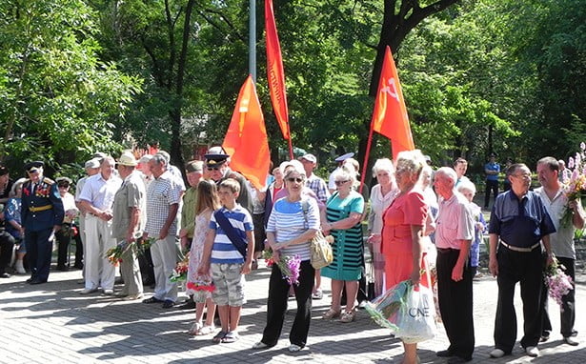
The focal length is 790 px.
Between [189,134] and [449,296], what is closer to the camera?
[449,296]

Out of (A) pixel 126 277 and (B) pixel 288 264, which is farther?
(A) pixel 126 277

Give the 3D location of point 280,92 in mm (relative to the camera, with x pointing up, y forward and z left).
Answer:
(1316, 11742, 183)

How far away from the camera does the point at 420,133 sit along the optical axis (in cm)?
2677

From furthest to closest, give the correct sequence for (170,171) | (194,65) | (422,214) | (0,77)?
(194,65) → (0,77) → (170,171) → (422,214)

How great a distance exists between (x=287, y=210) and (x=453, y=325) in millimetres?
1909

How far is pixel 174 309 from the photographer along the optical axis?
9.91 meters

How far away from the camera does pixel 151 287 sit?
11656 mm

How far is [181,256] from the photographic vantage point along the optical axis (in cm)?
1048

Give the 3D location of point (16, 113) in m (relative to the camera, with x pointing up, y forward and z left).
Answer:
(1.16, 13.55, 4.71)

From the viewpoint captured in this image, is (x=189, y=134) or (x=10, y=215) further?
(x=189, y=134)

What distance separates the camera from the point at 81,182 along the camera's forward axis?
12.2m

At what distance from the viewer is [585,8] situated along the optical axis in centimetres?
2048

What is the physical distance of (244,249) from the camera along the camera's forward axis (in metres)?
7.99

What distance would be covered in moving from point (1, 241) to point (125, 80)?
3626mm

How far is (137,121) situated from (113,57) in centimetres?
360

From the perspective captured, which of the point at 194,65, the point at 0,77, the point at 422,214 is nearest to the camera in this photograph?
the point at 422,214

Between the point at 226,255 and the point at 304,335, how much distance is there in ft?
3.66

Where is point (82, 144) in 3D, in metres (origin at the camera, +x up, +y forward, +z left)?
(0.66, 13.91, 3.68)

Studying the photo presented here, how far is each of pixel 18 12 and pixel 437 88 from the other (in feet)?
57.3

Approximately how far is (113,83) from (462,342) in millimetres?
8925

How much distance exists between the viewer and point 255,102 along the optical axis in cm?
1110

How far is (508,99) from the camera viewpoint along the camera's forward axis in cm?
3588
